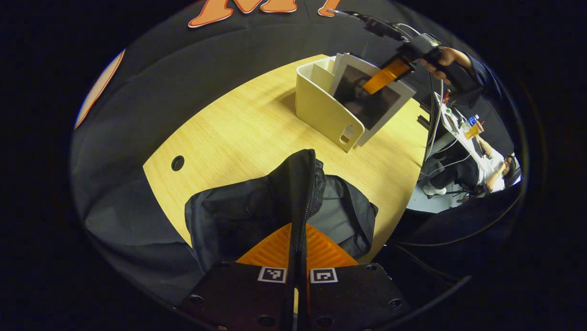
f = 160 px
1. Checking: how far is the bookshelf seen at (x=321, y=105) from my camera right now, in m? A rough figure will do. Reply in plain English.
The z-distance from the camera to the bookshelf seen at (x=321, y=105) is 0.34 metres.
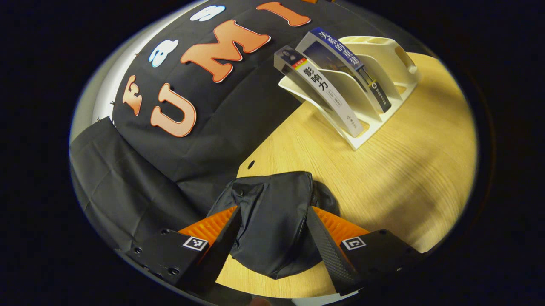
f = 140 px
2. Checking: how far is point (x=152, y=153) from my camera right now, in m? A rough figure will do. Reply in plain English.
The z-distance from the camera to point (x=152, y=153) is 0.73 metres.
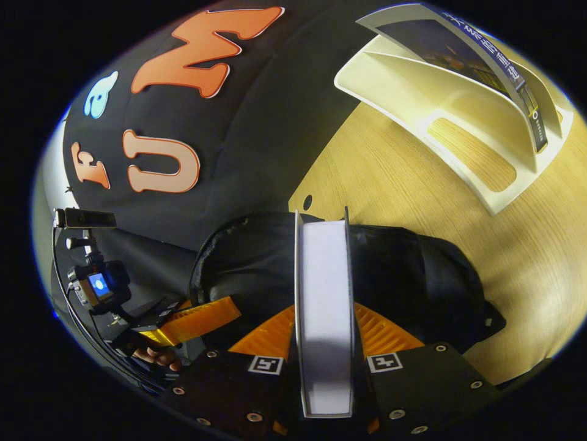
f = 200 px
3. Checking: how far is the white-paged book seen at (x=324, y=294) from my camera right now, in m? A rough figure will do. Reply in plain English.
The z-distance from the camera to the white-paged book seen at (x=324, y=294) is 0.11 metres.
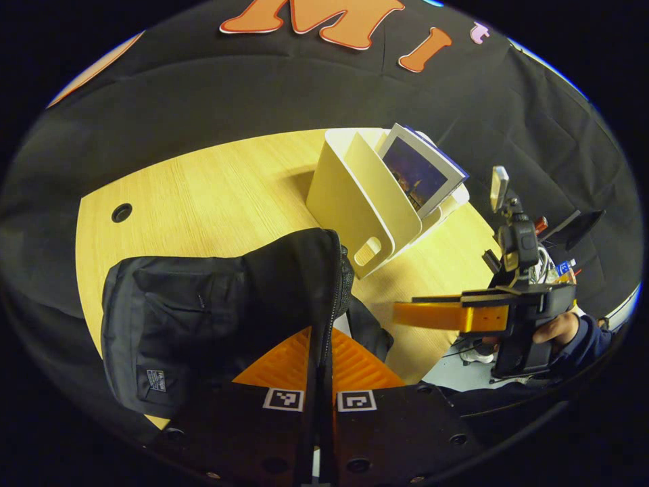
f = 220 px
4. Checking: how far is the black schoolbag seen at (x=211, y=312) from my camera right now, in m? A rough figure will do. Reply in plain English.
The z-distance from the camera to the black schoolbag seen at (x=211, y=312) is 0.25 metres.
